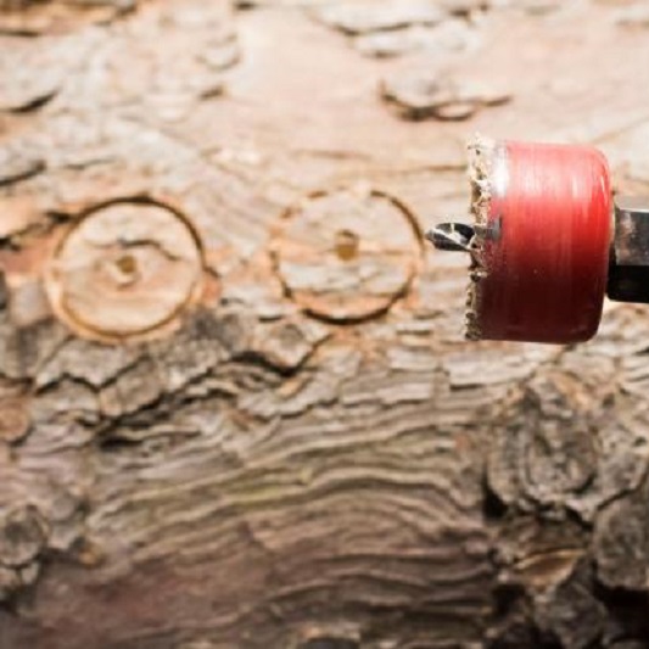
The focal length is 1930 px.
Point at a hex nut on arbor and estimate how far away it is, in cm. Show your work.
Location: (639, 251)
Endpoints: (636, 301), (643, 199)
Span in pixels = sqrt((643 - 636)^2 + (301 - 199)^2) = 102 px
Actual span ≈ 2.2 cm
Distance from the camera = focal length * actual span / span in pixels = 1930 * 2.2 / 102 = 41.6 cm
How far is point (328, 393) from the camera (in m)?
0.48
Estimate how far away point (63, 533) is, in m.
0.47
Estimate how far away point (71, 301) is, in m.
0.48
